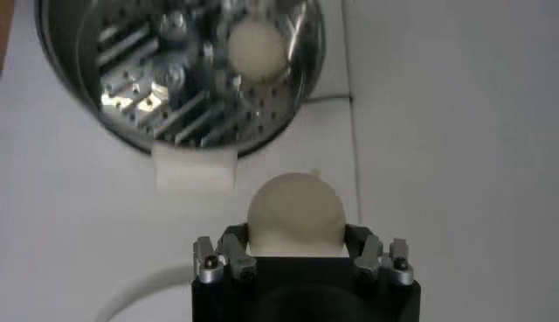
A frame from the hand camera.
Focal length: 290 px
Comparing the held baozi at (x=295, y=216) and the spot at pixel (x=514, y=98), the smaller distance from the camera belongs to the held baozi at (x=295, y=216).
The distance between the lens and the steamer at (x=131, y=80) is 350 mm.
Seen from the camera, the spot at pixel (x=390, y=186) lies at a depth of 568 mm.
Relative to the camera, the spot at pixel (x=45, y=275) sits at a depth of 407 mm.
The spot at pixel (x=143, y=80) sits 354 mm from the camera.
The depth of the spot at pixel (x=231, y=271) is 150 mm.
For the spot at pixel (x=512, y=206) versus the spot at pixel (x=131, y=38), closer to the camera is the spot at pixel (x=131, y=38).
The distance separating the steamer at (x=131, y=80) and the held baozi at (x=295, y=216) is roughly 277 mm.
